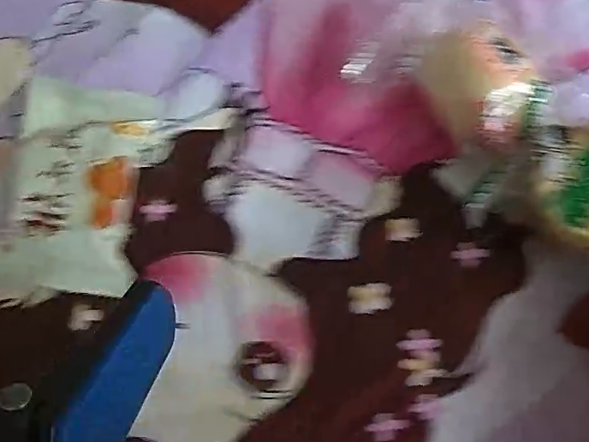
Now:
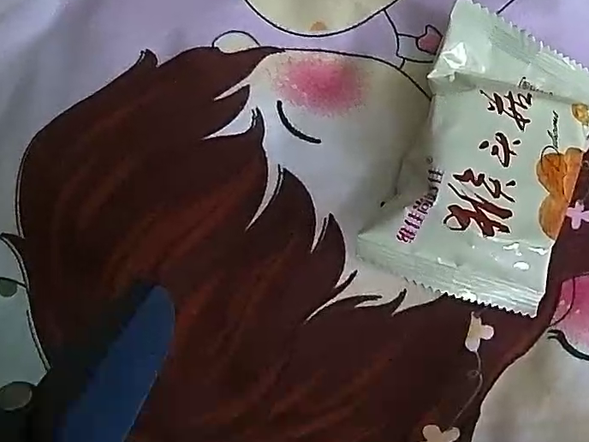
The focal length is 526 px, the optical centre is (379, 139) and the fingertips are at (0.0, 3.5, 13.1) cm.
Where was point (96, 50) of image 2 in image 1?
out of view
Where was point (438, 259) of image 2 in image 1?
[36, 262]
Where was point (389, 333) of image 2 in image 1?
[32, 325]
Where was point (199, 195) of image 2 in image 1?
out of view
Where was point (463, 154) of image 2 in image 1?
[28, 183]
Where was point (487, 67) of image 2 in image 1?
[58, 118]
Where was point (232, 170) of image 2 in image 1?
out of view
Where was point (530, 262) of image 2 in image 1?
[97, 252]
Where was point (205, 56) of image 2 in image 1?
out of view
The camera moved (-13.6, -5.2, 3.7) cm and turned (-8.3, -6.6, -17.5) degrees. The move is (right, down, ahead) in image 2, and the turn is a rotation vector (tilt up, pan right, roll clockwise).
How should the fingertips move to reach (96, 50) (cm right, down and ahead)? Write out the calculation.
Match in image 1: out of view, so can't triangulate
Depth by eye ~ 15.7 cm
Right of the camera ~ -9.5 cm
Down from the camera ~ -3.0 cm
Offset = (right, down, depth) - fingertips = (-9.5, -3.0, 15.7) - (0.0, 3.5, 13.1) = (-9.5, -6.5, 2.6) cm
Would the fingertips close on that exact spot? no
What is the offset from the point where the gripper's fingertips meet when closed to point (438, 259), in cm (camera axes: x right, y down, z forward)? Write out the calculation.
Match in image 1: (36, 262)
Lens distortion: too large to triangulate
Depth by eye ~ 14.7 cm
Right of the camera = (x - centre x) * depth / focal length = (438 - 379) * 14.7 / 526 = 1.6 cm
Down from the camera = (y - centre y) * depth / focal length = (259 - 139) * 14.7 / 526 = 3.4 cm
Offset = (right, down, depth) - fingertips = (1.6, 3.4, 14.7) - (0.0, 3.5, 13.1) = (1.6, -0.1, 1.6) cm
Would the fingertips close on that exact spot? no
